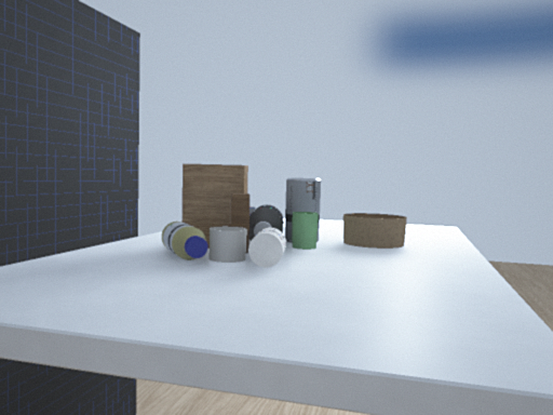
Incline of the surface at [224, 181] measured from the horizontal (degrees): 90 deg
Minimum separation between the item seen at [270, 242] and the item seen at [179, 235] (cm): 5.7 centimeters
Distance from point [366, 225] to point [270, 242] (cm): 27.5 centimeters
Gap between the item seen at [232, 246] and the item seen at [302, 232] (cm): 13.5 centimeters
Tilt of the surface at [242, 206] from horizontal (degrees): 90 deg
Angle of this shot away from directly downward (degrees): 86 deg
